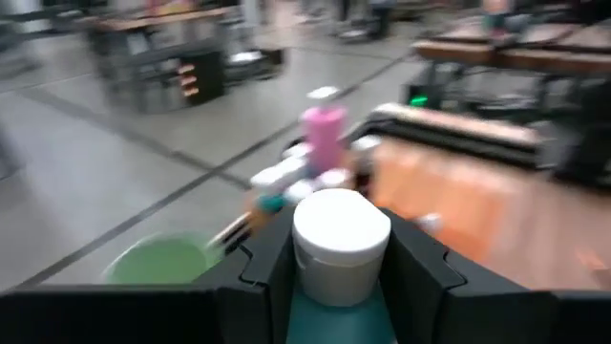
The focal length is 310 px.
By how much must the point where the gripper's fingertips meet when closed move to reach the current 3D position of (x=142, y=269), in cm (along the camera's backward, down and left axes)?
(-13.8, 5.8, 14.3)

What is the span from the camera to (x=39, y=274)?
140.7cm

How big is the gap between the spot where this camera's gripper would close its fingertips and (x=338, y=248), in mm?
35

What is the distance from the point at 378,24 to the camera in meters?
5.179

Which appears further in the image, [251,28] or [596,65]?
[251,28]

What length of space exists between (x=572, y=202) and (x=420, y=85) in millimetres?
1657

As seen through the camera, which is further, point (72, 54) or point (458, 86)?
point (72, 54)

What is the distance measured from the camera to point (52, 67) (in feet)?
13.827

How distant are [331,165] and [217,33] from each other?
3.772 metres

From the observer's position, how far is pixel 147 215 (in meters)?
1.751

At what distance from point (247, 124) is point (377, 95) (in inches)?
57.25

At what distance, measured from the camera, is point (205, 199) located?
1860 millimetres

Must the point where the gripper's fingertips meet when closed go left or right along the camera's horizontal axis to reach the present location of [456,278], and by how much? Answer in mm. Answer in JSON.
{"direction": "right", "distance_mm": 20}

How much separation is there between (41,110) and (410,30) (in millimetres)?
5443

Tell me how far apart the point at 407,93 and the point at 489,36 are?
602mm

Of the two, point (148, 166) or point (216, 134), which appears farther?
point (216, 134)

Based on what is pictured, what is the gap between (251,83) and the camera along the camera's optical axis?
372.9 centimetres

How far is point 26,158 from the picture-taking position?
2.327 m

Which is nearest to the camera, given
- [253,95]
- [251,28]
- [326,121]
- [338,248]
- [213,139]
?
[338,248]

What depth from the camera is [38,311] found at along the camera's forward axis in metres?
0.035

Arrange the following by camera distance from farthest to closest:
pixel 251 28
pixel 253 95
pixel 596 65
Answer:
pixel 251 28, pixel 253 95, pixel 596 65

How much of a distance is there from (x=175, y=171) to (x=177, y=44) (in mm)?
1856

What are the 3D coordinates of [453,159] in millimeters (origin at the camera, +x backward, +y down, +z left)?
(-559, -28, -266)

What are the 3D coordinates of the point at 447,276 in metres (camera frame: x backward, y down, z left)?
(-0.062, 0.021, -0.028)

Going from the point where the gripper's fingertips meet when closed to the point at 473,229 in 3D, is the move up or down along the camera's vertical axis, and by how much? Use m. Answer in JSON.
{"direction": "down", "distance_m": 0.052}

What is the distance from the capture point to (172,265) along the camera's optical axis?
0.851 ft

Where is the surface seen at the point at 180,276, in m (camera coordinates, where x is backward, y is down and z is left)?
(-0.262, 0.087, 0.108)
